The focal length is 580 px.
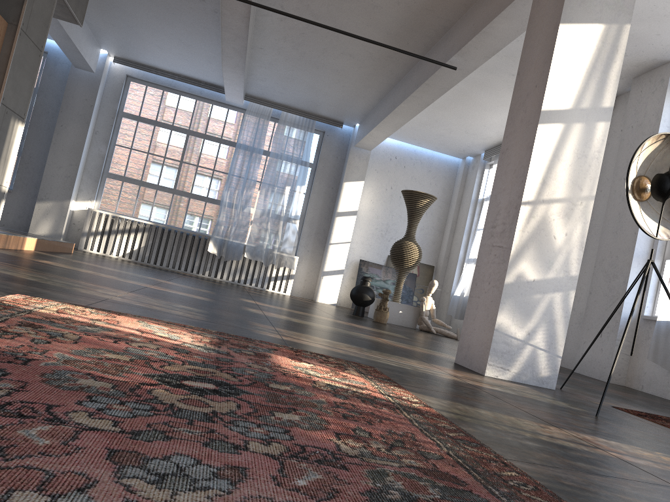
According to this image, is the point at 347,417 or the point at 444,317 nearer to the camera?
the point at 347,417

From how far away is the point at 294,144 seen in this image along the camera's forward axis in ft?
41.2

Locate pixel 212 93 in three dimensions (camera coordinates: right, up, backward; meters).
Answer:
(-3.16, 3.66, -12.42)

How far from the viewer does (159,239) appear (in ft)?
39.0

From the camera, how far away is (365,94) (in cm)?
1064

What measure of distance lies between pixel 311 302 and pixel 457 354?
259 inches

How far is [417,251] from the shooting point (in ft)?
32.7

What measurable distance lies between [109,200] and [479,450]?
11741 millimetres

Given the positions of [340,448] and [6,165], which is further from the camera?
[6,165]

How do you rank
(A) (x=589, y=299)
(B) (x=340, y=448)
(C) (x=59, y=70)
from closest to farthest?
1. (B) (x=340, y=448)
2. (A) (x=589, y=299)
3. (C) (x=59, y=70)

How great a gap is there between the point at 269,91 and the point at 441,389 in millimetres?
9949

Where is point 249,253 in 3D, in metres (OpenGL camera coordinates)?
(-2.21, 0.21, -11.64)

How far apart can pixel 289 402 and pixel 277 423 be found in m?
0.29

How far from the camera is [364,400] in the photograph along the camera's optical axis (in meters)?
2.10

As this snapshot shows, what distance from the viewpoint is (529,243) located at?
14.1 ft

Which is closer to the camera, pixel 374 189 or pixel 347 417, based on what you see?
pixel 347 417

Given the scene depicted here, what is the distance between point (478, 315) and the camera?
179 inches

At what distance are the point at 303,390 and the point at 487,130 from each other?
993 cm

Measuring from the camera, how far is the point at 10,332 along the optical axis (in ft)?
6.16

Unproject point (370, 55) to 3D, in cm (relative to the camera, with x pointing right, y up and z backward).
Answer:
(15, 319, -886)

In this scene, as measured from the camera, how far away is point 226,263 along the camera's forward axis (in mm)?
12180

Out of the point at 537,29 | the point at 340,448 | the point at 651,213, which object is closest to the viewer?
the point at 340,448

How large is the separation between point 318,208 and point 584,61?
894 centimetres
